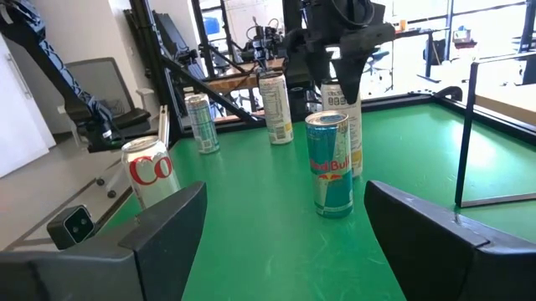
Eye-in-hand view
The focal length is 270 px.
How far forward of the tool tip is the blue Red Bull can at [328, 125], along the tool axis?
20.7 cm
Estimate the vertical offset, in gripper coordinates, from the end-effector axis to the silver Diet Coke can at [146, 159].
8.8 cm down
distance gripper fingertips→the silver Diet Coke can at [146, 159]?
32.0 cm
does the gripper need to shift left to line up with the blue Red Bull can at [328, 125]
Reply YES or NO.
NO
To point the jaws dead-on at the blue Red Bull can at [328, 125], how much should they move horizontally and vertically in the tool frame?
6.0 cm right; 2.8 cm down
